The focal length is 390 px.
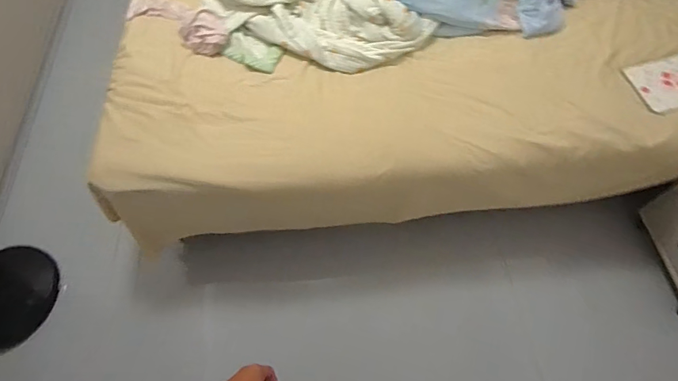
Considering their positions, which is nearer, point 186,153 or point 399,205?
point 186,153

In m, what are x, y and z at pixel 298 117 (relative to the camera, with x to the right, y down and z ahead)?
(-0.129, -0.232, 1.242)

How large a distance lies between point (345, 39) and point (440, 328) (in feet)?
3.77

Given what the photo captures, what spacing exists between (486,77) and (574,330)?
108.8cm

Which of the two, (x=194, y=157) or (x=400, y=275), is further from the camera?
(x=400, y=275)

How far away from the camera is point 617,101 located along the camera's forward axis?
114.1cm

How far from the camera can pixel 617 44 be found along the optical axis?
123.6 centimetres

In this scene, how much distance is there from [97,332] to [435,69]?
1.72 m

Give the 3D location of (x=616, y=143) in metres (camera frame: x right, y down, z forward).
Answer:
(0.788, -0.135, 1.107)

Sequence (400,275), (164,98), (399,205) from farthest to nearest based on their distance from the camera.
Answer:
(400,275) → (399,205) → (164,98)

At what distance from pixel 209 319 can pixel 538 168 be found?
142.0 cm

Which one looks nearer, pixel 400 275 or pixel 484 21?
pixel 484 21

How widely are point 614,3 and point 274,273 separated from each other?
157.2 cm

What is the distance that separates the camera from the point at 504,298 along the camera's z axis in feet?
5.06

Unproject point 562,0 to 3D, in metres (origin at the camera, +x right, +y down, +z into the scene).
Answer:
(0.754, -0.639, 1.312)

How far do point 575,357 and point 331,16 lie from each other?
158.6cm

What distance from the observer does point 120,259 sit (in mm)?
1650

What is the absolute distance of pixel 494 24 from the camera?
128.3 cm

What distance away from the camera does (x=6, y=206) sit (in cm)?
188.4

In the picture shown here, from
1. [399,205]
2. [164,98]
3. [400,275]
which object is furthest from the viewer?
[400,275]

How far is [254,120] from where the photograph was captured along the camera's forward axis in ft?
4.04

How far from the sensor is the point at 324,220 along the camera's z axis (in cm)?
142.3

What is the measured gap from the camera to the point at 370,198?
1.36 m
